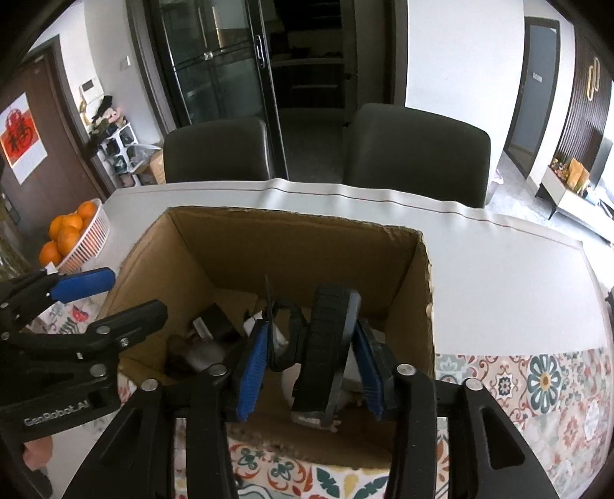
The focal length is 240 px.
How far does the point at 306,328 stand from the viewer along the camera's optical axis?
10.6cm

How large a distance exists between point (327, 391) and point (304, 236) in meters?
0.12

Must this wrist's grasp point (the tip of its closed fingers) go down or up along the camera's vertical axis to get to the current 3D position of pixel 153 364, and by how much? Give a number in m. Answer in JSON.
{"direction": "down", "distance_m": 0.067}

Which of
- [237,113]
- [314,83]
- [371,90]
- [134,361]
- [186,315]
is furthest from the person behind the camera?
[314,83]

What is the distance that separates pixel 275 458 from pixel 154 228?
0.26 metres

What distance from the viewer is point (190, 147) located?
1.682 ft

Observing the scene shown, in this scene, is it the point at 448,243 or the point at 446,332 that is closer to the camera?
the point at 446,332

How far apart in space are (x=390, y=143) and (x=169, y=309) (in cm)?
56.2

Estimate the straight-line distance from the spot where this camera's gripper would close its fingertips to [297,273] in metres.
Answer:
0.10

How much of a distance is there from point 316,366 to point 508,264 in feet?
1.28

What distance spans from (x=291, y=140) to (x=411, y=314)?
2378mm

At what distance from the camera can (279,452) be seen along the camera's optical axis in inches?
3.29

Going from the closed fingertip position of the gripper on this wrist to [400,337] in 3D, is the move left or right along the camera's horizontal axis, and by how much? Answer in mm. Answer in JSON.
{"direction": "right", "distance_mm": 69}

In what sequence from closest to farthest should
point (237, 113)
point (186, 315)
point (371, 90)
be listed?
point (186, 315), point (371, 90), point (237, 113)

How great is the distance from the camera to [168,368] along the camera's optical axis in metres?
0.21

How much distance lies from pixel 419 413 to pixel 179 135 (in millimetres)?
719

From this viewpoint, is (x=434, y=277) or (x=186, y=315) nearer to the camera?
(x=186, y=315)

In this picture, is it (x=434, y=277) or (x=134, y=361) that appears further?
(x=434, y=277)

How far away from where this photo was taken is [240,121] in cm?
45.6

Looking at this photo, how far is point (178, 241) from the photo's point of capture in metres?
0.22

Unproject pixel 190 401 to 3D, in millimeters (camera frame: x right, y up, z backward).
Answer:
(-40, -46, -62)

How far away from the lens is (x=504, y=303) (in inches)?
10.18

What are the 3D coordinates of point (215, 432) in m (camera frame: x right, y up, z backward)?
(-0.025, -0.044, -0.047)

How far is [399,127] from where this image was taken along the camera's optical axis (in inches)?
18.57

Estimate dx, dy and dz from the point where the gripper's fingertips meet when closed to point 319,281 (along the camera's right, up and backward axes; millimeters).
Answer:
(8, 21, -94)

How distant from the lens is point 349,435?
0.18m

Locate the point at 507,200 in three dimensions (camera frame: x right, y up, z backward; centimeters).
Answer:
(172.7, 56.2, -148.5)
